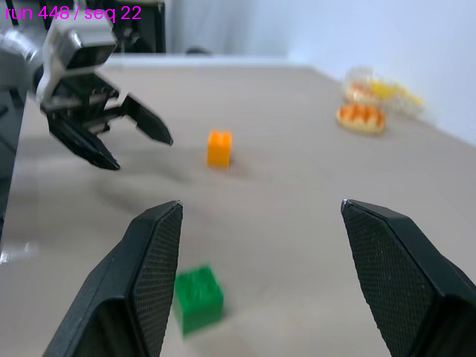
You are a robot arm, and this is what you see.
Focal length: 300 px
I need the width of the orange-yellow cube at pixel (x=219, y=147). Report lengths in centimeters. 3.2 cm
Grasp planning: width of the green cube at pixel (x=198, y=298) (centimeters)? 3.6 cm
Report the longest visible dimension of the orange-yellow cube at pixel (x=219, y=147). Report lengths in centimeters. 4.9 cm
